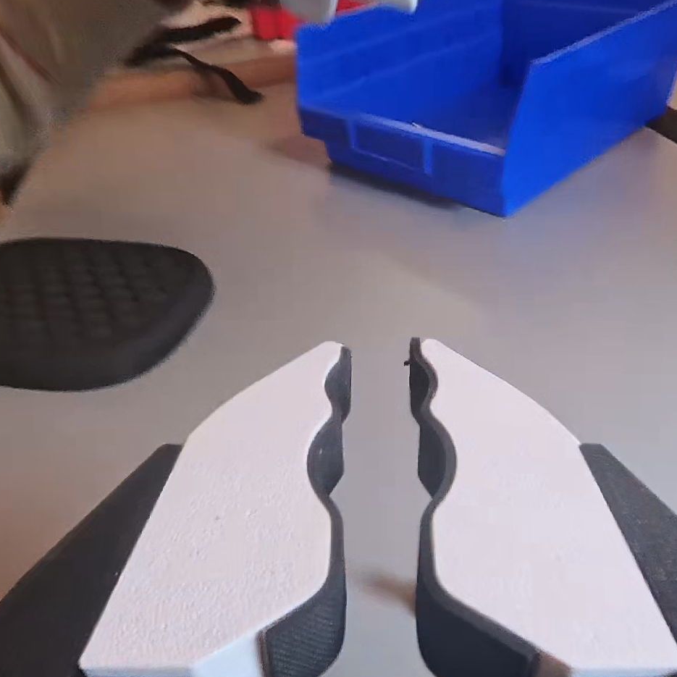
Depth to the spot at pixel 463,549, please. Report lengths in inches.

3 in from the camera.

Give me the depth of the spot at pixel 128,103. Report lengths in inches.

I'd estimate 28 in.

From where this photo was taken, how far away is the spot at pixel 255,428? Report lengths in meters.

It's about 0.10 m away.

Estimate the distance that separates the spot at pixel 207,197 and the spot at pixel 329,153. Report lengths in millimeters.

109 mm

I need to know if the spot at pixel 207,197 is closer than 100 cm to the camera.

yes

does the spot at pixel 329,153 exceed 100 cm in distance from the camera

no

